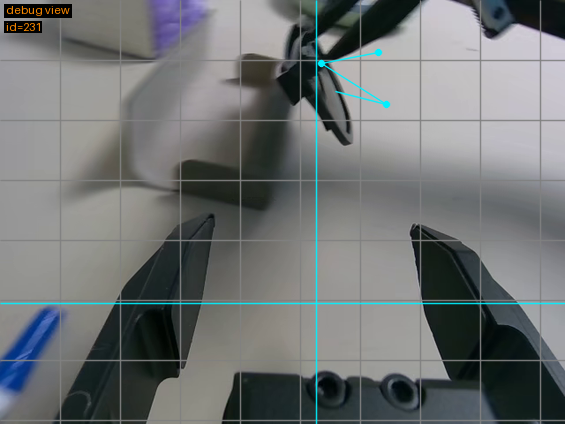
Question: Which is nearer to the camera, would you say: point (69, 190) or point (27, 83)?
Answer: Point (69, 190).

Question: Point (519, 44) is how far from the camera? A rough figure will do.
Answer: Around 52 centimeters.

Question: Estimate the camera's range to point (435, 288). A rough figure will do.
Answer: Around 11 centimeters.

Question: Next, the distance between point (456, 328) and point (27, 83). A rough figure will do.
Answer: Around 34 centimeters.

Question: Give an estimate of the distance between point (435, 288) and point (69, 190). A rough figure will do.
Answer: Around 21 centimeters.

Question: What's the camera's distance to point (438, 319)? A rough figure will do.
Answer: Around 10 centimeters.

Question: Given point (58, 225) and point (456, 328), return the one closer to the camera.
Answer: Point (456, 328).

